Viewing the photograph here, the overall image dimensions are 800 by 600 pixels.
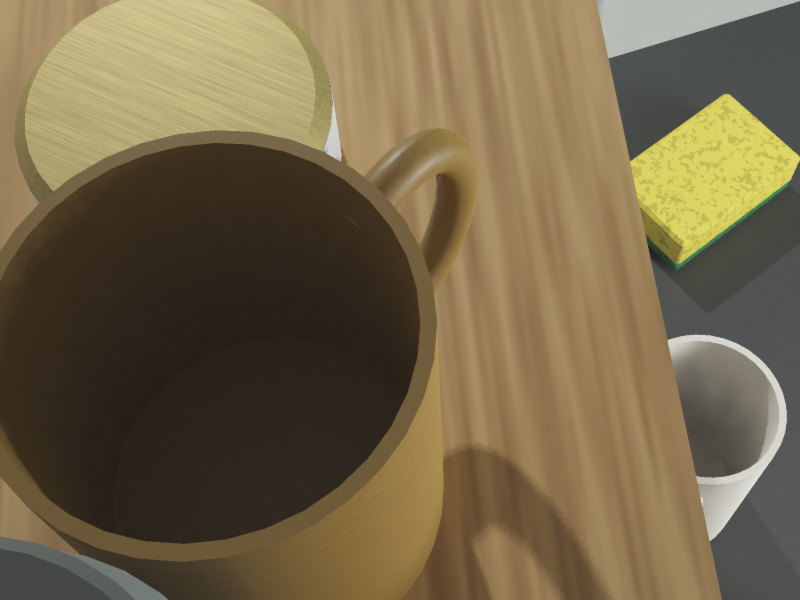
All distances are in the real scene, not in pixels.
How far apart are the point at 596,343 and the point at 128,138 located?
0.134 meters

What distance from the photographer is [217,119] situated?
0.314 m

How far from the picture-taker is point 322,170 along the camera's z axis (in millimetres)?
234

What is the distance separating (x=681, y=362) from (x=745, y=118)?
197mm

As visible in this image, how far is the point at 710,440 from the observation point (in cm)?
61.5

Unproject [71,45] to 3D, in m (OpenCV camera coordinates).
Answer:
(-0.089, -0.069, 0.327)

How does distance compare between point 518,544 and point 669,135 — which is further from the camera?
point 669,135

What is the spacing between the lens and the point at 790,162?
66.7cm

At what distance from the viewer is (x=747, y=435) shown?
22.33 inches

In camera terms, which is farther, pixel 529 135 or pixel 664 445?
pixel 529 135

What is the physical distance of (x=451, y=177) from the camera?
0.268m

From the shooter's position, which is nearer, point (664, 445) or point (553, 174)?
point (664, 445)

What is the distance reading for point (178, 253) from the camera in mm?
271

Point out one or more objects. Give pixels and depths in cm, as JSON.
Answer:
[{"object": "sponge", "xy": [708, 178], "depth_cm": 66.5}]

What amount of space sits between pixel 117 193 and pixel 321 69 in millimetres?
97

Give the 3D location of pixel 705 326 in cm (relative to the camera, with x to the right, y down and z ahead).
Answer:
(16.7, 1.4, 65.8)

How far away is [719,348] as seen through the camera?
53.3 centimetres

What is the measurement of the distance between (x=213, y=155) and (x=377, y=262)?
0.132 feet
